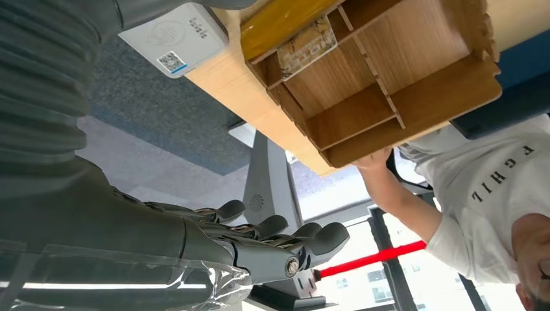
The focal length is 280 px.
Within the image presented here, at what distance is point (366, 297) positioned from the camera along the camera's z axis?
3317 millimetres

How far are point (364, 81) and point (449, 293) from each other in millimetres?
3506

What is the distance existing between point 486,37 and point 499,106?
0.208m

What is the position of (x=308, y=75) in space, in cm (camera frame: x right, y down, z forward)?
(3.9, -9.6, 32.0)

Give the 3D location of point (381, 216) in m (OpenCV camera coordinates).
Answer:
(1.363, 0.732, 3.546)

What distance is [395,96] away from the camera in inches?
12.92

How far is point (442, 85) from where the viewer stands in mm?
300

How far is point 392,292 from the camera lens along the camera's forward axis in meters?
3.174

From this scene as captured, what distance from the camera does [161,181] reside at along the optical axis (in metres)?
2.156

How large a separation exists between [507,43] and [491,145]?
409 mm

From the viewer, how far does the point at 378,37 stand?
0.287 metres

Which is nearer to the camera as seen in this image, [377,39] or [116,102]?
[377,39]

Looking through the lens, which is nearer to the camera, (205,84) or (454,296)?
(205,84)

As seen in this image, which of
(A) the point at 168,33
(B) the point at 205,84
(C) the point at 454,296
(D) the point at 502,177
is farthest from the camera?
(C) the point at 454,296

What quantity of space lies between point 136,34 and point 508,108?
0.476m

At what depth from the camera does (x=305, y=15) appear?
24.3 centimetres

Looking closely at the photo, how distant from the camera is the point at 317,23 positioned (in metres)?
0.236

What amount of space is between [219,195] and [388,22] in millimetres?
2397

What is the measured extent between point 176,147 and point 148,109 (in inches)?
15.24

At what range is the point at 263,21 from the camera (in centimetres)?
27.5

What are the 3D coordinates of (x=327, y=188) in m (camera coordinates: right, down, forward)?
(0.539, 0.293, 2.828)

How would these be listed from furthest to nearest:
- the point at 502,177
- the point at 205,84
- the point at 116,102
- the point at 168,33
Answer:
the point at 116,102, the point at 502,177, the point at 205,84, the point at 168,33
